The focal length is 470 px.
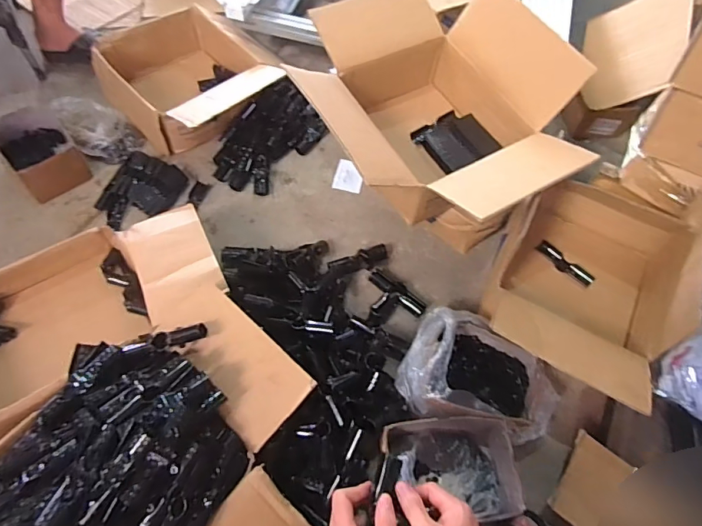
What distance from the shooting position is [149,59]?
1.246 m

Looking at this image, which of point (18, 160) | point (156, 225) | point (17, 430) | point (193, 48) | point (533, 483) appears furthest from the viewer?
point (193, 48)

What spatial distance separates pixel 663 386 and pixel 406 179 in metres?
0.599

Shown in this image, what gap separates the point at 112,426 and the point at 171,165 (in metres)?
0.666

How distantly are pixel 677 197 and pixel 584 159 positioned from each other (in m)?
0.247

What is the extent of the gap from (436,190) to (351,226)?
31.6 centimetres

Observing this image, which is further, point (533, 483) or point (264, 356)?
point (533, 483)

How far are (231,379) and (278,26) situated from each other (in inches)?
38.58

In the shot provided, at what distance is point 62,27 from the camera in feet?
4.001

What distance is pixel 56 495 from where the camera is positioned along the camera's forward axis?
563 mm

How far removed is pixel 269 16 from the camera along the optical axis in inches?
48.61

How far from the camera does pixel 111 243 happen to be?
90.9cm

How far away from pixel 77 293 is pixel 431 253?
717 mm

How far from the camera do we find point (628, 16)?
1.189 meters

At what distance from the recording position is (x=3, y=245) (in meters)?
0.994

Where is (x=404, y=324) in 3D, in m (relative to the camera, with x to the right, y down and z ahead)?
(0.107, 0.123, 0.933)

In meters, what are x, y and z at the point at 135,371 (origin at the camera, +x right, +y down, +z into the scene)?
(-0.323, 0.163, 0.701)

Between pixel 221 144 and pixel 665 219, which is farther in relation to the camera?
pixel 221 144

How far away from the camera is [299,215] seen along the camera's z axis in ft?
3.520

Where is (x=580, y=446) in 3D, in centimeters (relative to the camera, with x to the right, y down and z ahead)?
(37.8, 30.4, 77.2)

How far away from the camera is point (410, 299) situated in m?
0.952

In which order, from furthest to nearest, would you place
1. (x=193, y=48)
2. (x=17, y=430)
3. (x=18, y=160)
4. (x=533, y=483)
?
(x=193, y=48)
(x=18, y=160)
(x=533, y=483)
(x=17, y=430)
